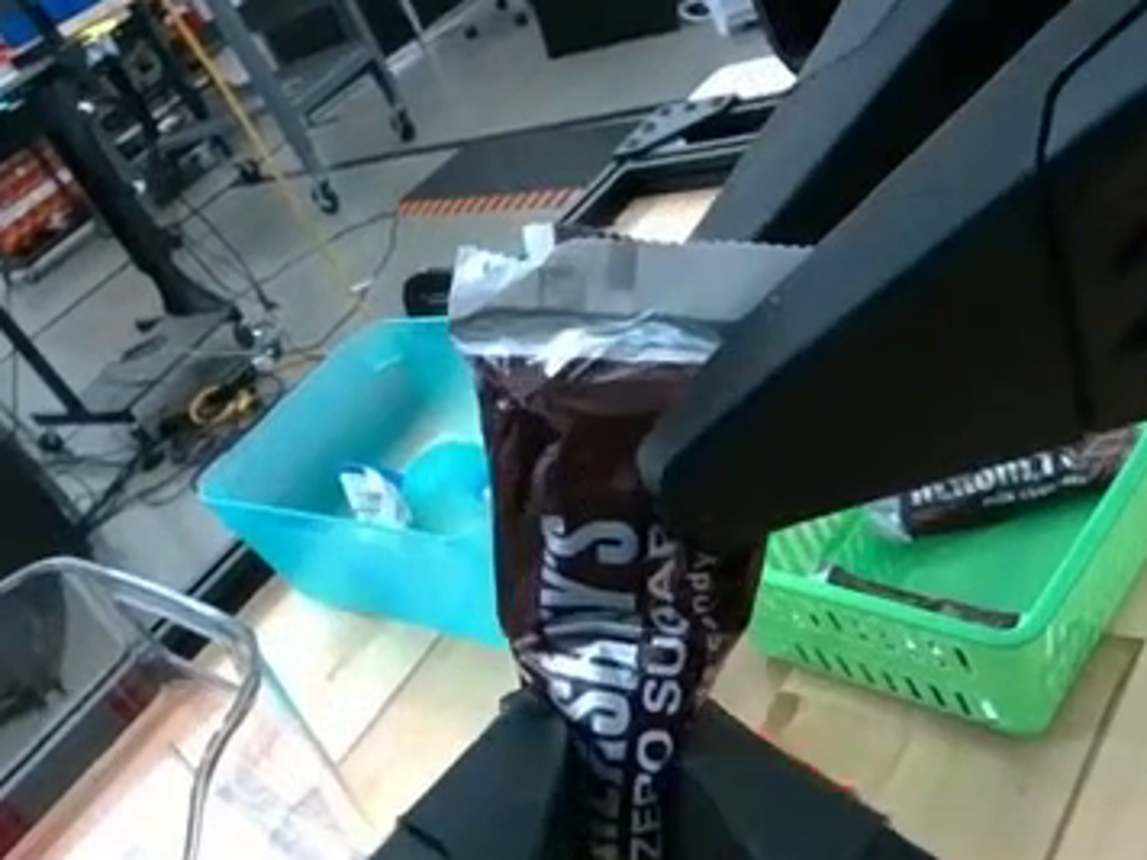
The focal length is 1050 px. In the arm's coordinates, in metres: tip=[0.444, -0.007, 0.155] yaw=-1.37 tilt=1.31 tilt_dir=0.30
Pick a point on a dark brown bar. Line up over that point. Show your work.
Dark brown bar: at (600, 626)
Where the gripper would land: (614, 738)
Gap right in the image ≈ 0.004 m
Gap up in the image ≈ -0.004 m
Image right, in the arm's axes = (cos(yaw), sin(yaw)) = (cos(-1.37), sin(-1.37)) = (0.199, -0.980)
Image up, in the arm's axes = (-sin(yaw), cos(yaw)) = (0.980, 0.199)
Move = gap right · image right + gap up · image up = 0.004 · (0.199, -0.980) + (-0.004) · (0.980, 0.199) = (-0.003, -0.005) m
Target = tip + move = (0.444, -0.007) + (-0.003, -0.005) = (0.441, -0.012) m
Length of the move = √((-0.003)² + (-0.005)²) = 0.006 m
Already lined up (within 0.02 m)? 0.006 < 0.02, so yes
